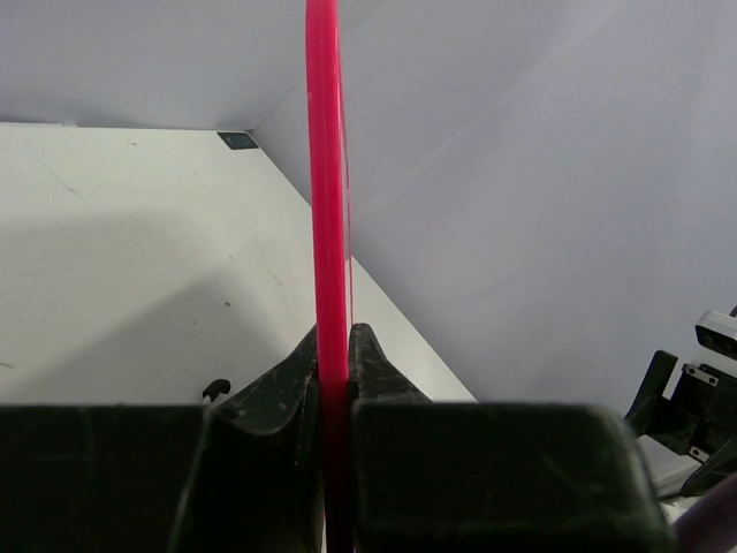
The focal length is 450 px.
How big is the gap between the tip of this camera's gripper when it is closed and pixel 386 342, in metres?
0.549

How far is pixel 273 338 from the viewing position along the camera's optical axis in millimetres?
465

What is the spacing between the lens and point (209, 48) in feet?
1.609

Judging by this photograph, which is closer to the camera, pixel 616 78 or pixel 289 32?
pixel 289 32

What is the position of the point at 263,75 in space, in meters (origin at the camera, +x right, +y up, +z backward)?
(-0.140, 0.297, -0.650)

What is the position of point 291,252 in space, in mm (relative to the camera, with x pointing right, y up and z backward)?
(-93, 38, -623)

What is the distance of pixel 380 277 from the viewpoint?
0.862 m

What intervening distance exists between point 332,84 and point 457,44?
740 millimetres

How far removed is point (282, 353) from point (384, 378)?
38.3 centimetres

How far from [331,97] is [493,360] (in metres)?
0.847

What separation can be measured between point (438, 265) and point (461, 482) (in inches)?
32.30

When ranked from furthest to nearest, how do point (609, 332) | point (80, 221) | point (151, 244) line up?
1. point (609, 332)
2. point (151, 244)
3. point (80, 221)

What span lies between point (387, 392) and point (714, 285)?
0.907 meters

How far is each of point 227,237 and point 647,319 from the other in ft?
2.408

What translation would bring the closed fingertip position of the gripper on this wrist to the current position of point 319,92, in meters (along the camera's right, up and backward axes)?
(-0.003, 0.055, 0.059)

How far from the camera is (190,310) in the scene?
0.394 metres

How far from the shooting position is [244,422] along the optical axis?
0.069m

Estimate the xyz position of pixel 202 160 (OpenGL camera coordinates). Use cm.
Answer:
(-20.3, 15.5, -58.1)

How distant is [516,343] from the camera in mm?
856

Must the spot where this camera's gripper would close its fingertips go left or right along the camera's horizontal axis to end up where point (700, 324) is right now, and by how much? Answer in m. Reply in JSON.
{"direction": "right", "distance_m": 0.359}

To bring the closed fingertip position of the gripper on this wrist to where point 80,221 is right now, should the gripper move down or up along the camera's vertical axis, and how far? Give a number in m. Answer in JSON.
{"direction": "up", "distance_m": 0.064}

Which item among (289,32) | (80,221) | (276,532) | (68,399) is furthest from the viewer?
(289,32)

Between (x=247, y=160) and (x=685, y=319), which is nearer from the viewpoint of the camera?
(x=247, y=160)

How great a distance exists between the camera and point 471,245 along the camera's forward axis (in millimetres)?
817

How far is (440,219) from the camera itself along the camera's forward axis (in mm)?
812

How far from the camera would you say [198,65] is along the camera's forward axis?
1.649 feet

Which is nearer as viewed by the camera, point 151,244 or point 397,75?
point 151,244
